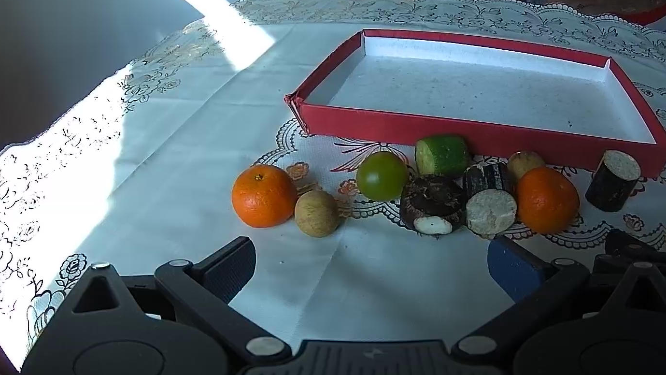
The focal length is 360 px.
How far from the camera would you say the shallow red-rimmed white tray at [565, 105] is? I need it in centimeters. About 33.1 centimeters from the camera.
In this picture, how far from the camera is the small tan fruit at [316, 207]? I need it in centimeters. The camera is 21.1 centimeters from the small tan fruit at [316, 207].
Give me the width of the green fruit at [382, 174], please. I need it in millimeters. 31 millimeters
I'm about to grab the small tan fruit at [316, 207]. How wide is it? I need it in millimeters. It measures about 27 millimeters.
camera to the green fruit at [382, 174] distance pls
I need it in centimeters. 23.0 centimeters.
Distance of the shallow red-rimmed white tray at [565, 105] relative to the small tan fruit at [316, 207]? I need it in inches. It comes to 10.7 inches.
